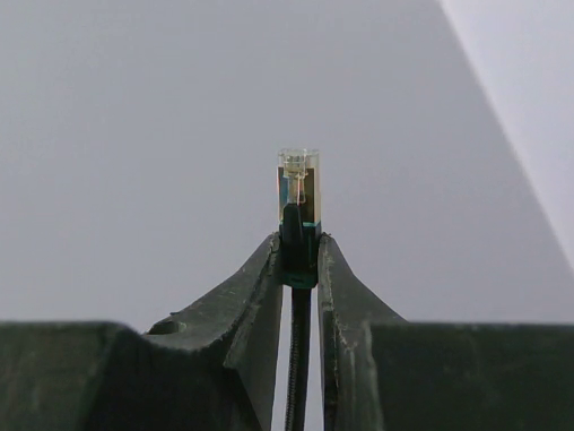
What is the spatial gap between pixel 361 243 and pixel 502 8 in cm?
32.8

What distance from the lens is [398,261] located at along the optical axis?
1.787 feet

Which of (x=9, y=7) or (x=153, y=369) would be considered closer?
(x=153, y=369)

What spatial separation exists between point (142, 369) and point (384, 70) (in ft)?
1.840

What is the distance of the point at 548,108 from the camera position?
49.7 cm

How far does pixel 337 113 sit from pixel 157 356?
1.688 feet

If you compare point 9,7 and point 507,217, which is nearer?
point 9,7

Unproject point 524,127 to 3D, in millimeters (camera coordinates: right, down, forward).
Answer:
(305, -112, 544)

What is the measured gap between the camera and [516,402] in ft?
0.099

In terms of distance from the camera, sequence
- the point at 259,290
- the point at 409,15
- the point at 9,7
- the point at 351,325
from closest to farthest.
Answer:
the point at 351,325, the point at 259,290, the point at 9,7, the point at 409,15

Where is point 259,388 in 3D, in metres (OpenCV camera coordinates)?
(-0.005, 0.035, 0.092)

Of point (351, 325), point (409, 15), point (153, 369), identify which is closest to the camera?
point (153, 369)

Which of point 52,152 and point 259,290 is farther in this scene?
point 52,152

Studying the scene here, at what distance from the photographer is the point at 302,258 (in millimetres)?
137

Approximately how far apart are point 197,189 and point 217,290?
413 millimetres

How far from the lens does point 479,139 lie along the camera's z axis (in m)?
0.570

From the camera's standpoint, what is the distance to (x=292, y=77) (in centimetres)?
52.5

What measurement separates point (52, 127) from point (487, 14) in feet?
1.705

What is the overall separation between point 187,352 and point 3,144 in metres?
0.514

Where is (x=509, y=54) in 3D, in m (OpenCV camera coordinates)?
(0.272, -0.197, 0.517)

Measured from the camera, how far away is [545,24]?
458 mm

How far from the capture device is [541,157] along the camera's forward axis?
1.769ft

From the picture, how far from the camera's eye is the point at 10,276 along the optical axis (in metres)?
0.466
